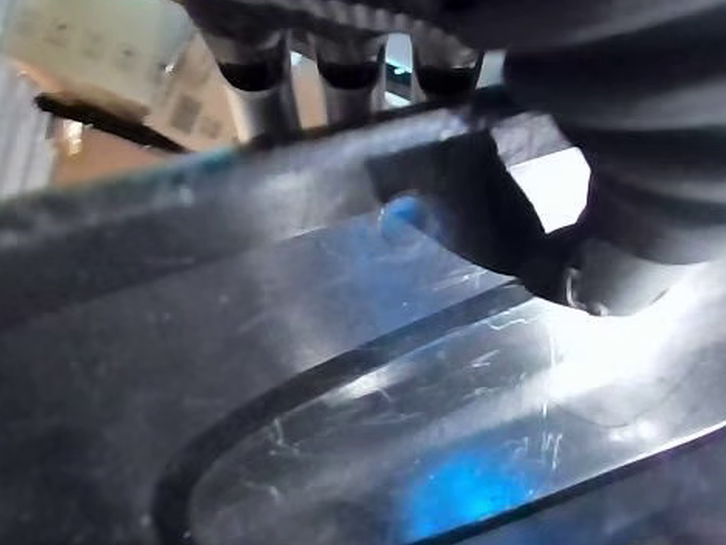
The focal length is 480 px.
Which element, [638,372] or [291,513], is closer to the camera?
[291,513]

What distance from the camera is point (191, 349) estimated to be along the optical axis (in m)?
0.087

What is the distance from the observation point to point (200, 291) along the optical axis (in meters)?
0.085

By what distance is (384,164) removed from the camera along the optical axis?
0.093 m

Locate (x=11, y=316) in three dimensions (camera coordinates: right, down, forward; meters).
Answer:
(-0.054, 0.007, 0.075)

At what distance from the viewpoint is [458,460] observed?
0.384 ft

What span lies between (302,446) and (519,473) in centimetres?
5.9

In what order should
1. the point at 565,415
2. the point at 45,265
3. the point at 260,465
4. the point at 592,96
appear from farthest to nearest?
the point at 565,415 > the point at 260,465 > the point at 45,265 > the point at 592,96

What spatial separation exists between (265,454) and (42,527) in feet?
0.128

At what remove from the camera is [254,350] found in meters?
0.091

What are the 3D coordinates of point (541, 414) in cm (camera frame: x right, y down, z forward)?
(4.3, 3.4, 11.4)

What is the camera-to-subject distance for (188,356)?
0.087m

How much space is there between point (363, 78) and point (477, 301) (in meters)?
0.050

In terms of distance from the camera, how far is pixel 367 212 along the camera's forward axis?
3.62 inches

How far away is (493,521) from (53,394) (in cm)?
11.2

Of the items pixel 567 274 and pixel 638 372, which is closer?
pixel 567 274

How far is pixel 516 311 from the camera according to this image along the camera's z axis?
123 mm

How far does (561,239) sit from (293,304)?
0.167 feet

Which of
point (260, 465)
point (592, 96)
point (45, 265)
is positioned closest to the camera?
point (592, 96)

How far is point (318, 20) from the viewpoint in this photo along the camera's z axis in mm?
68

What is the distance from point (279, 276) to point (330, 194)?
0.057 feet

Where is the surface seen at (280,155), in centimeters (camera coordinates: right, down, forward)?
(-1.4, -2.0, 8.8)

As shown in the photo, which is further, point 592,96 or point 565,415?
point 565,415
